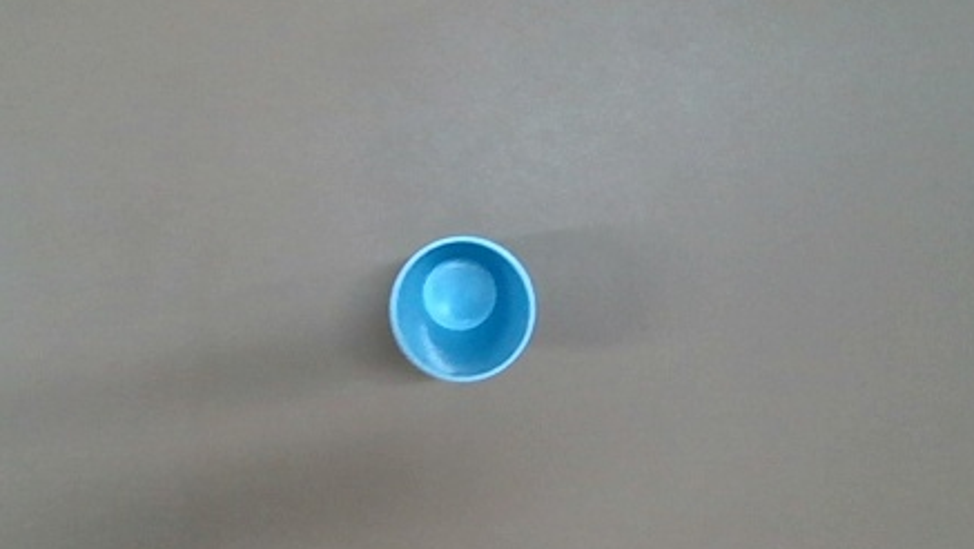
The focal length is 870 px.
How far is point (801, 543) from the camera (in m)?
0.581
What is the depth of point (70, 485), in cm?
59.0
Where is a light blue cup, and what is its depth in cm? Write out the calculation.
Location: (464, 300)
Endpoints: (391, 310), (536, 310)
Apparent size = 536 - 391 = 145 px
Real size: about 9.0 cm
Distance from the camera = focal length * real size / apparent size = 870 * 9.0 / 145 = 54.0 cm
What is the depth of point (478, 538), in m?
0.587
